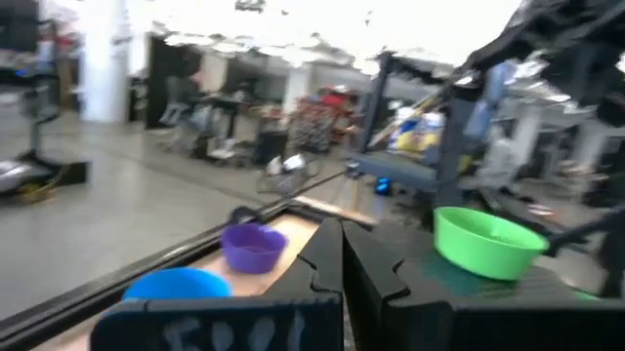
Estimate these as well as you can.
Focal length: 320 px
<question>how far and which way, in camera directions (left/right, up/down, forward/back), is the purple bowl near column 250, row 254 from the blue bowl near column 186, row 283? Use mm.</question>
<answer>right by 72, up by 24 and forward by 55</answer>
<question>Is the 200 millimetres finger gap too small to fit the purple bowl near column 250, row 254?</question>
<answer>no</answer>
